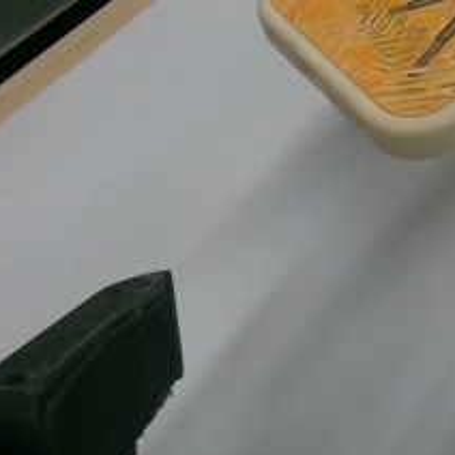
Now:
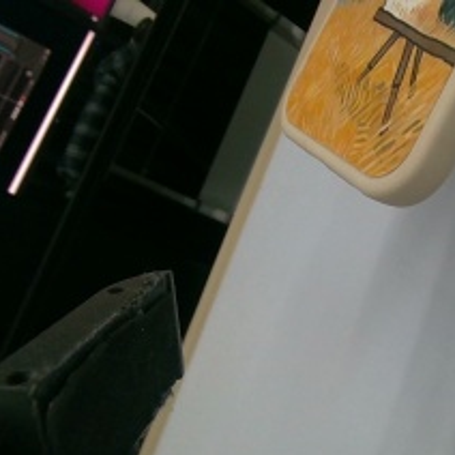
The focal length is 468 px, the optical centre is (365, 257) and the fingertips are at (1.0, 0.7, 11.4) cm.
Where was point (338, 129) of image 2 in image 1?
[350, 46]
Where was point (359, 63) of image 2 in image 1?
out of view
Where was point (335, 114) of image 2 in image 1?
[350, 30]
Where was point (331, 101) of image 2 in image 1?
[347, 14]
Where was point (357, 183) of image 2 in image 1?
[360, 110]
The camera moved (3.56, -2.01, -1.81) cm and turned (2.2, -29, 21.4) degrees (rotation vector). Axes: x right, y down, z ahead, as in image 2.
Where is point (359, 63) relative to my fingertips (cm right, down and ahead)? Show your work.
In image 1: out of view, so can't triangulate
Depth ≈ 13.2 cm
Right of the camera = (x - centre x) × depth / focal length = (359 - 365) × 13.2 / 468 = -0.2 cm
Down from the camera = (y - centre y) × depth / focal length = (63 - 257) × 13.2 / 468 = -5.5 cm
Offset = (right, down, depth) - fingertips = (-0.2, -5.5, 13.2) - (1.0, 0.7, 11.4) = (-1.2, -6.2, 1.8) cm
Would the fingertips close on that exact spot? no
